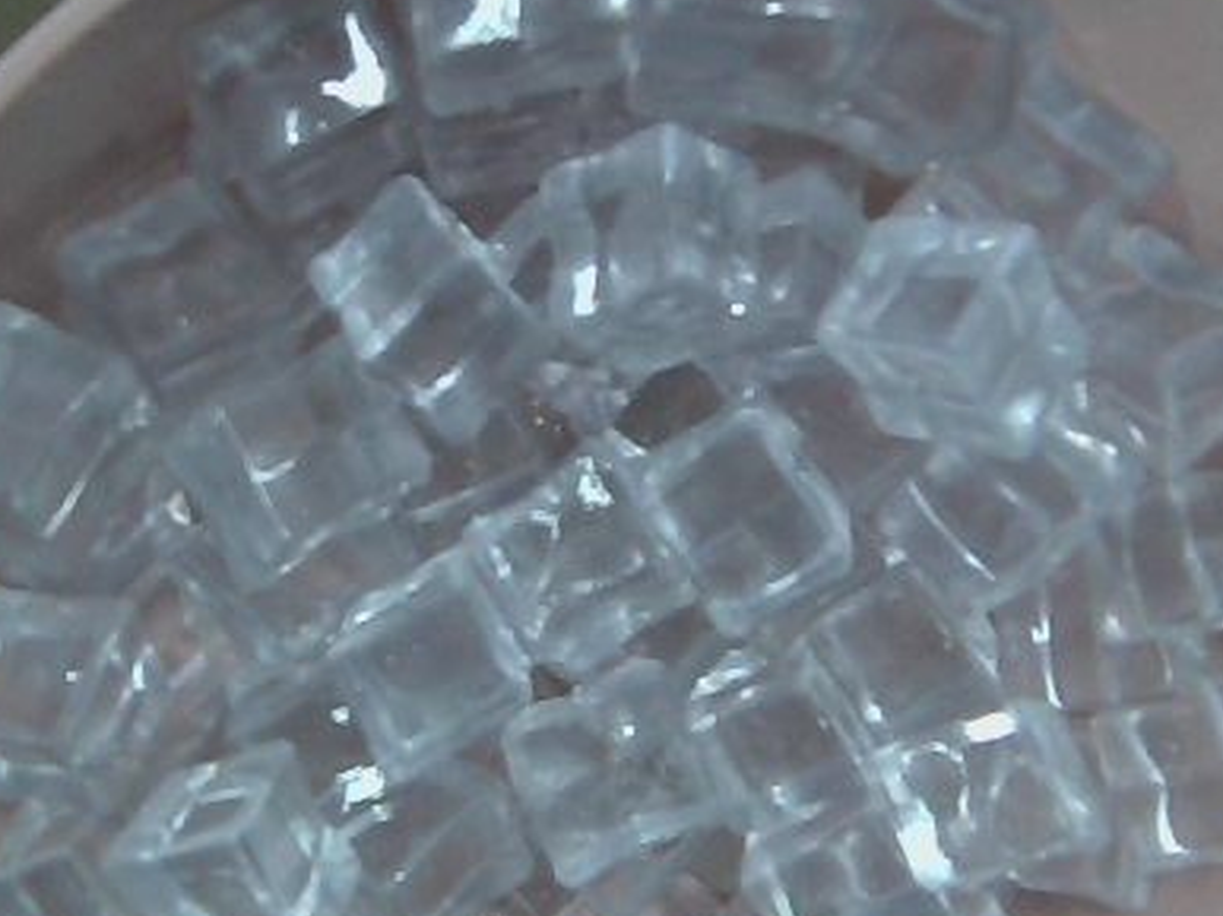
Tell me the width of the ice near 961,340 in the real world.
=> Roughly 0.031 meters.
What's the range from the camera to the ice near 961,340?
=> Depth: 0.175 meters.
